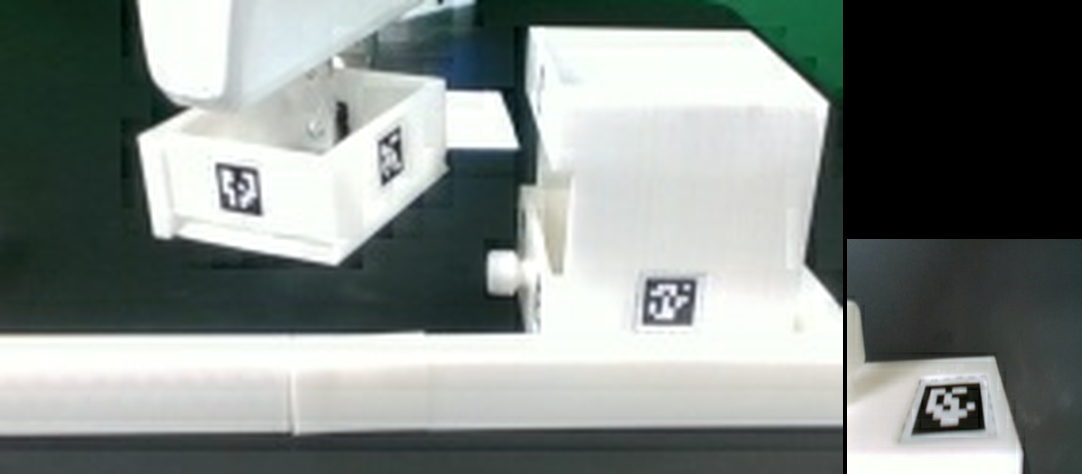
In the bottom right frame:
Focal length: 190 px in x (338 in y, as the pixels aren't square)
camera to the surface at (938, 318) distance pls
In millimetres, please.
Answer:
137
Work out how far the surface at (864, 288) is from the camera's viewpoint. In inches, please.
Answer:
5.1
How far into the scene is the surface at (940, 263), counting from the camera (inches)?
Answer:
5.1
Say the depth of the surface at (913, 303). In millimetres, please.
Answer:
134
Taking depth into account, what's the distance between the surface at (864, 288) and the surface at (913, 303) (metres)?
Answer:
0.033
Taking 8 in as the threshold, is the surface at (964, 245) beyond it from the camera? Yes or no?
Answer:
No
